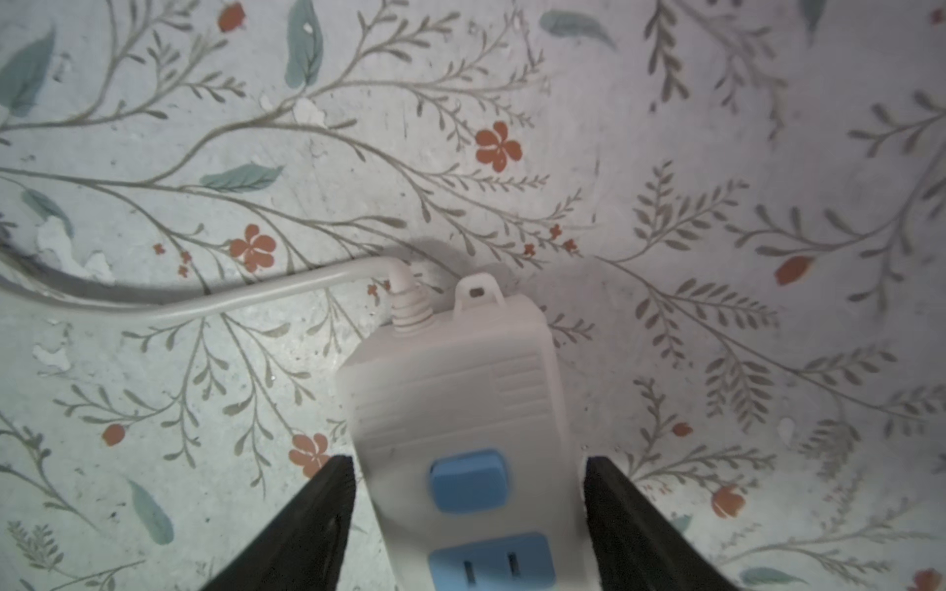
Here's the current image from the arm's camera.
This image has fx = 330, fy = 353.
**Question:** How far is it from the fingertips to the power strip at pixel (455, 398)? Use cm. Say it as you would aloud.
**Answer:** three centimetres

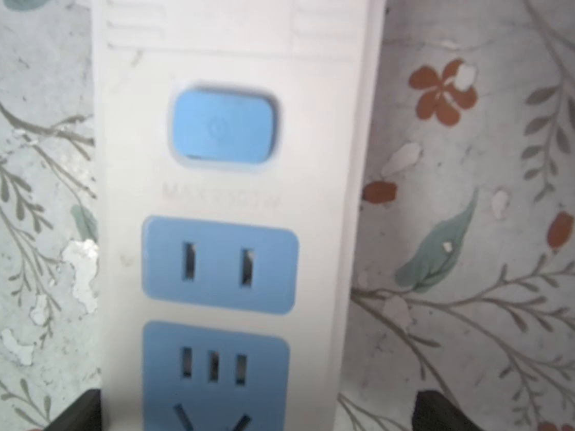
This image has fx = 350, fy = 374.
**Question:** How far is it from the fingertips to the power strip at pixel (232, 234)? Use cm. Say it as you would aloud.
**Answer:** five centimetres

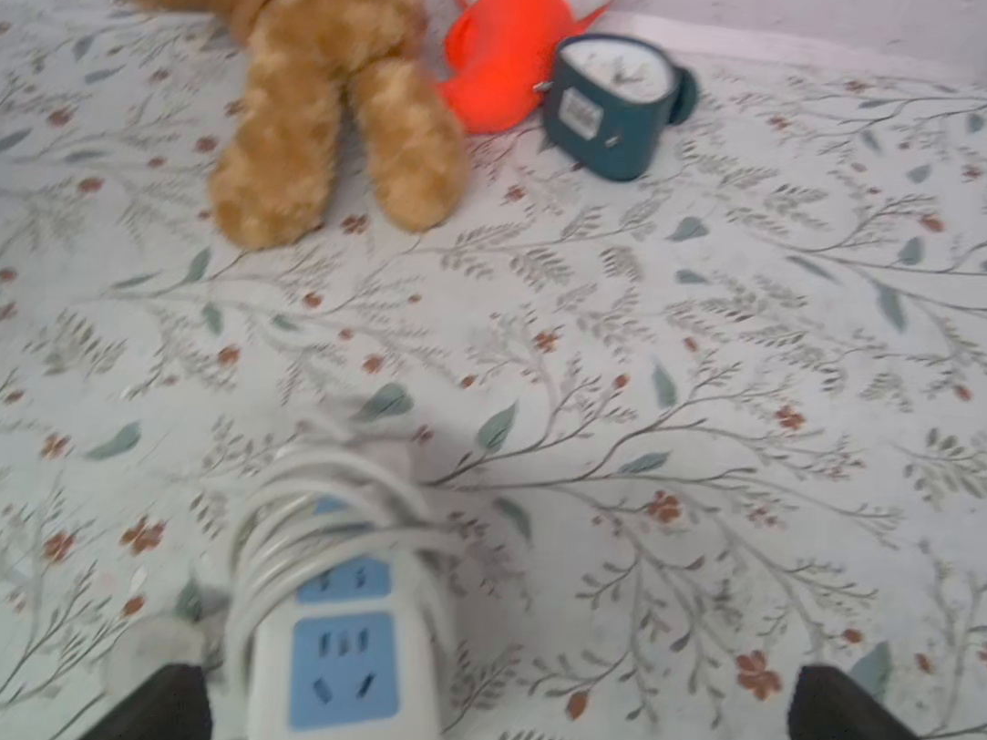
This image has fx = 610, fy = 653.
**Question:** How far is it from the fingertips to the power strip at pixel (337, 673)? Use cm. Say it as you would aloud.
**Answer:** thirteen centimetres

